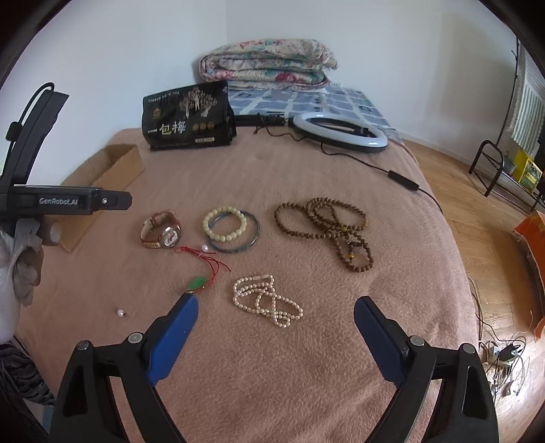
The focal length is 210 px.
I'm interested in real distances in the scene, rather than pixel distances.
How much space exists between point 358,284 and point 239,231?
0.158 metres

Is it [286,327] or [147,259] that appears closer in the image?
[286,327]

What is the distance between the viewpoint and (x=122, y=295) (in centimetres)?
20.3

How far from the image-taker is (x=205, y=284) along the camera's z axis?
21.9cm

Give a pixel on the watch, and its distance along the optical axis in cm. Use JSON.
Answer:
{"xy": [161, 230], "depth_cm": 26.9}

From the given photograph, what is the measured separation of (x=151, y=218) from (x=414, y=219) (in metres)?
0.402

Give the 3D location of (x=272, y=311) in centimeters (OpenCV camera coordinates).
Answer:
(-0.1, 7.5, 20.0)

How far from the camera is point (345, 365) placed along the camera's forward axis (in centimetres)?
16.4

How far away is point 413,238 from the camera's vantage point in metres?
0.261

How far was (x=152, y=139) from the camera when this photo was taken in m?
0.422

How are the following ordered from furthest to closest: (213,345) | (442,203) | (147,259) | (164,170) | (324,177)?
(442,203) → (164,170) → (324,177) → (147,259) → (213,345)

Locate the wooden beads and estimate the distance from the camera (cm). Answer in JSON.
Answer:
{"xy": [327, 225], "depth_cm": 26.2}

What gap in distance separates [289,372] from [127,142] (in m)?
0.744

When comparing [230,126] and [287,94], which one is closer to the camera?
[230,126]

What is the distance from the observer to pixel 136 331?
0.180 meters

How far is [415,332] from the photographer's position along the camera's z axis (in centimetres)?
17.8

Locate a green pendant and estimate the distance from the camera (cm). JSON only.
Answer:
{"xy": [198, 282], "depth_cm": 22.1}

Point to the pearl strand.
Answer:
[267,300]

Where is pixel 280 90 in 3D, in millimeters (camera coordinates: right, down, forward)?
(34, -763, 906)

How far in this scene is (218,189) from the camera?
1.077 ft

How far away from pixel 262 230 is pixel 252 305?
0.331 ft
